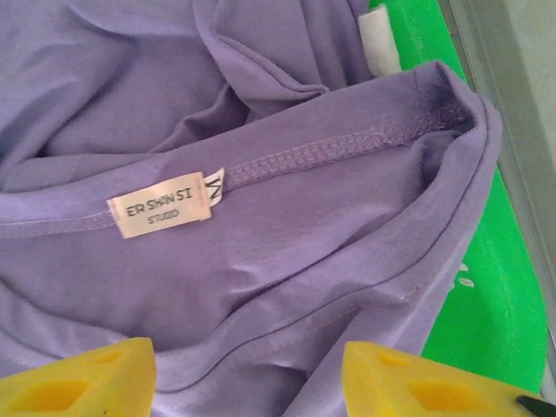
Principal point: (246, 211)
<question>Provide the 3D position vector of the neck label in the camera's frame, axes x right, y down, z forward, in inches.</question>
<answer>(-1.1, 0.0, 5.3)</answer>
